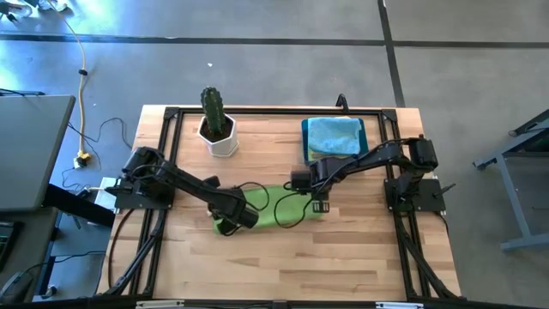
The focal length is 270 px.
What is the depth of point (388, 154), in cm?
68.1
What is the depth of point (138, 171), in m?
0.667
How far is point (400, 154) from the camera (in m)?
0.671
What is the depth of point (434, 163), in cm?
67.6
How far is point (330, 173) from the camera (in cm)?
75.0
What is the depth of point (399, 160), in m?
0.667
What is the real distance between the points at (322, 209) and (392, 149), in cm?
32.6
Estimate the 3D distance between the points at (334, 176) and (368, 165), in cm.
9.5
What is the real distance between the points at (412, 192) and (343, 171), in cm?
31.5
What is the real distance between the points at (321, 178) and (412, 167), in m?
0.230
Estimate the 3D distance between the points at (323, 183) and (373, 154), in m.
0.154
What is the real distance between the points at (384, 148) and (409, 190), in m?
0.283
